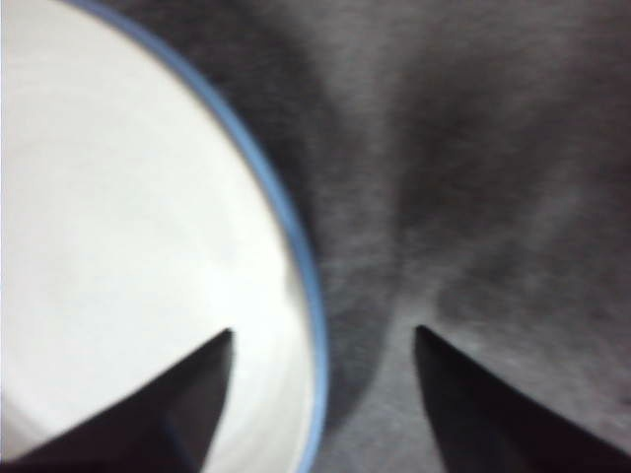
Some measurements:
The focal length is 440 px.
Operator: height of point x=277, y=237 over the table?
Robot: 15 millimeters
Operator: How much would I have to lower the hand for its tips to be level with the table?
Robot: 21 millimeters
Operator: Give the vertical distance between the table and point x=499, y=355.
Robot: 0 millimeters
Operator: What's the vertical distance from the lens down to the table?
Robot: 121 millimeters
